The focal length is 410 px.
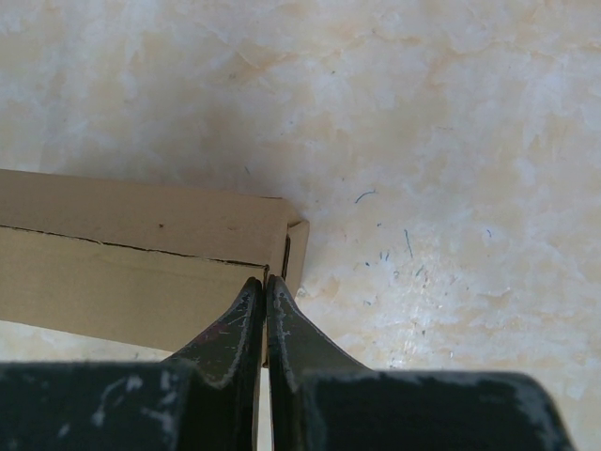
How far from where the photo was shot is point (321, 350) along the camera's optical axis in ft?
0.27

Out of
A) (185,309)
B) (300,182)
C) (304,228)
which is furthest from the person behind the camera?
(300,182)

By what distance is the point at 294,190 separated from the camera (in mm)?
357

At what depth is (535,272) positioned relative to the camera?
34.8cm

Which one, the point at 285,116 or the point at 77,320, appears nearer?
the point at 77,320

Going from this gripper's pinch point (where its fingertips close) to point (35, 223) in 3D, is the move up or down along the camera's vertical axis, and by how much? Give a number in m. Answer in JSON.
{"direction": "up", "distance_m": 0.023}

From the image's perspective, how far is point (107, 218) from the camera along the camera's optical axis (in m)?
0.19

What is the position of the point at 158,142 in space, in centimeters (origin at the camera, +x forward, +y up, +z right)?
(36.2, 7.5, -13.0)

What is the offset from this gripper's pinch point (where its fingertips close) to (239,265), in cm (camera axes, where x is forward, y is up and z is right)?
(1.6, 0.5, -1.2)

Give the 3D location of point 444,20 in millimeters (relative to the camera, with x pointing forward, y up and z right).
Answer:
(339, 168, 118)

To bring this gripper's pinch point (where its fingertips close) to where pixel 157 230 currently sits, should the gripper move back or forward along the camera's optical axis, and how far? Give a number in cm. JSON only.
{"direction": "forward", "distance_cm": 3.2}

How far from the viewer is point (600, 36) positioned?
0.33 metres

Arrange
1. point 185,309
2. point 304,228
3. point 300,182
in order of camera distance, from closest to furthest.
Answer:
point 185,309 < point 304,228 < point 300,182

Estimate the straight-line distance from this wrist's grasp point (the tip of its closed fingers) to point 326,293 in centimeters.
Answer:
21.9

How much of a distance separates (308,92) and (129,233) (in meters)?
0.23

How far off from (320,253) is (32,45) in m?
0.33

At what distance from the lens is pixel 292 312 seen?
107 millimetres

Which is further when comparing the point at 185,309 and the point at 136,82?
the point at 136,82

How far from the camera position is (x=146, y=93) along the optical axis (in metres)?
0.36

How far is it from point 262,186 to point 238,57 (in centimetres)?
11.4

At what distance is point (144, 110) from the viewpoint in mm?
361

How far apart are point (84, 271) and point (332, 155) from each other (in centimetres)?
23.0

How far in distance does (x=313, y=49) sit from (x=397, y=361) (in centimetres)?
28.0

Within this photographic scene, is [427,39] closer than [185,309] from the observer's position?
No

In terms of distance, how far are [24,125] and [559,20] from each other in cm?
47.4

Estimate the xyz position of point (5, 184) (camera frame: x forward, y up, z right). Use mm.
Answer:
(207, 22, -159)

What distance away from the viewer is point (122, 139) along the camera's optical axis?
0.36 metres
